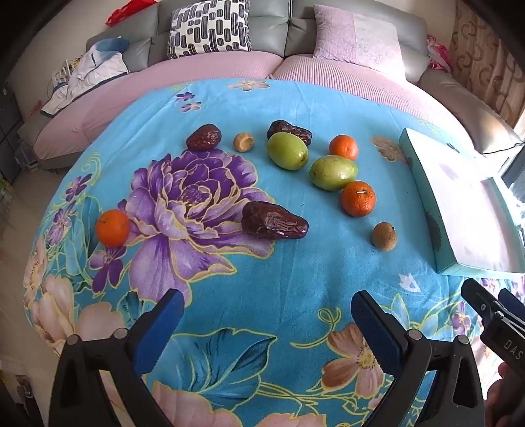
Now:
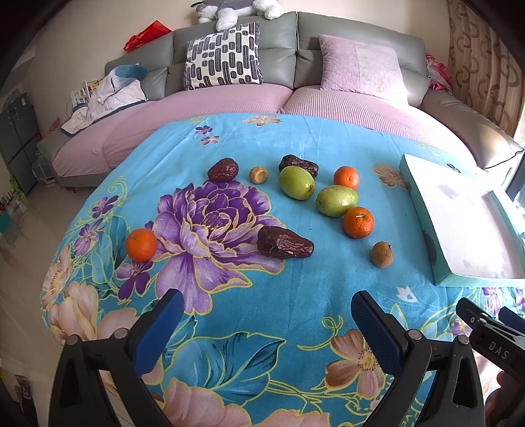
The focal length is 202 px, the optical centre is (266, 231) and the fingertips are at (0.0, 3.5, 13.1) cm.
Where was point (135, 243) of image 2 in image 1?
[105, 226]
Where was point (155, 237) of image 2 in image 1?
[127, 218]
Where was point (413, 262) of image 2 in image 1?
[416, 246]
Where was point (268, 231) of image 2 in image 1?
[255, 207]
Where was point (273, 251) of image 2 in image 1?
[261, 232]
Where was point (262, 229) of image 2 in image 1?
[247, 205]
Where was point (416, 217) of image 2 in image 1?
[418, 196]
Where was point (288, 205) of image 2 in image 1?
[278, 176]
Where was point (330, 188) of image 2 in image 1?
[327, 158]
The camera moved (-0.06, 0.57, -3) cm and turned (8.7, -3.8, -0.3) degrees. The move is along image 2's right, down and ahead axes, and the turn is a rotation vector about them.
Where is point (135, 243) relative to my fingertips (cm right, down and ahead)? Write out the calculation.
In image 1: (105, 226)
Lens distortion: too large to triangulate
Estimated depth: about 18.4 cm
Right of the camera: about -14.0 cm
Down from the camera: about 1.3 cm
From the fingertips = (right, down, depth) - fingertips = (-14.0, 1.3, 18.4) - (0.0, 3.5, 13.1) = (-14.0, -2.2, 5.3) cm
Between the fingers? no
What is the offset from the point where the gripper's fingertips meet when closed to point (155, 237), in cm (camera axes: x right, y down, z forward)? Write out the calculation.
In image 1: (127, 218)
Lens distortion: too large to triangulate
Estimated depth: about 20.6 cm
Right of the camera: about -12.7 cm
Down from the camera: about 0.7 cm
From the fingertips = (right, down, depth) - fingertips = (-12.7, 0.7, 20.6) - (0.0, 3.5, 13.1) = (-12.7, -2.8, 7.5) cm
Between the fingers? no
